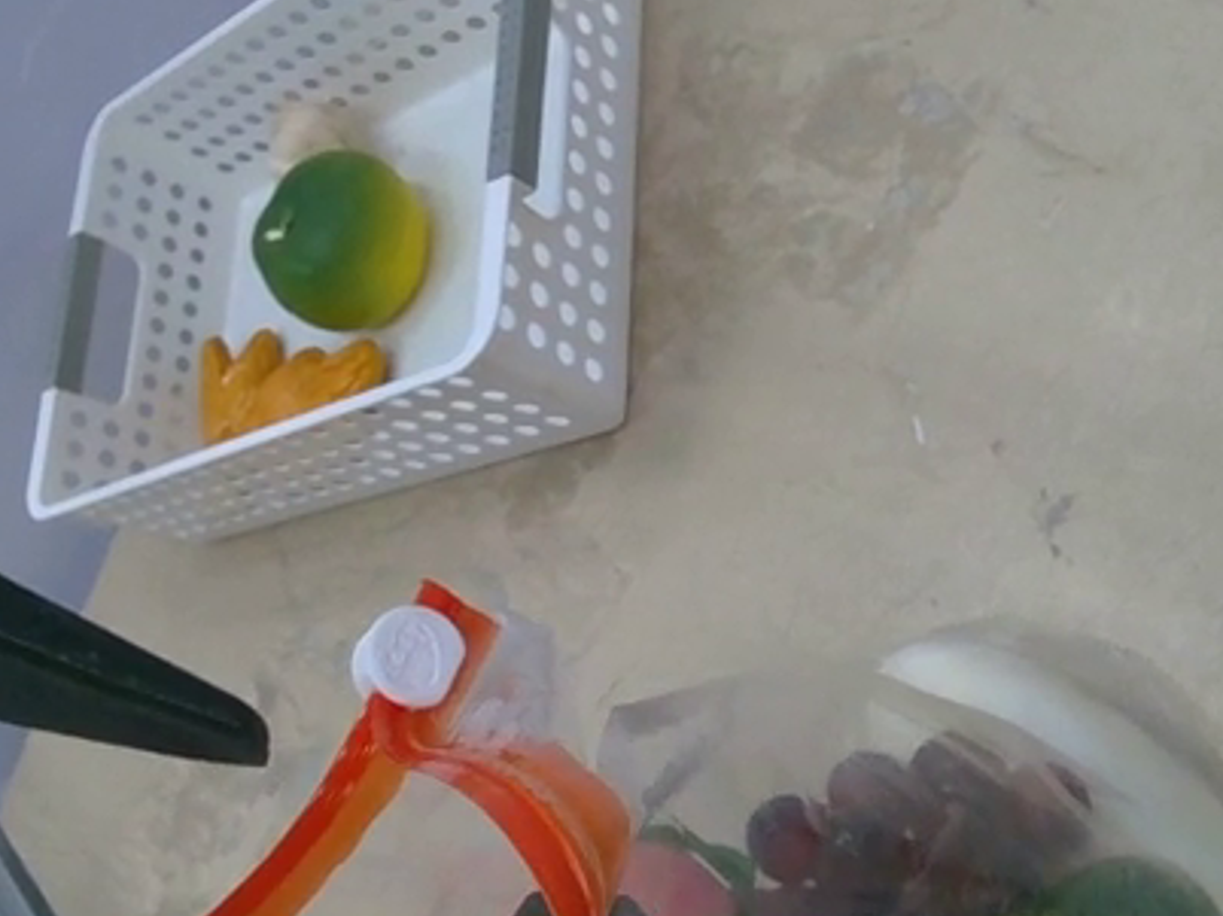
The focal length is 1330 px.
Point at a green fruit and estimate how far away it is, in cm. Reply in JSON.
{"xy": [342, 220], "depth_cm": 54.3}
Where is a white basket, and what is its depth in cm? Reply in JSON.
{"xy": [460, 22], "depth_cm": 55.2}
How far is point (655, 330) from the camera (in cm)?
47.9
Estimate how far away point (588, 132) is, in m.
0.467
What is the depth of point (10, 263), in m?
0.647
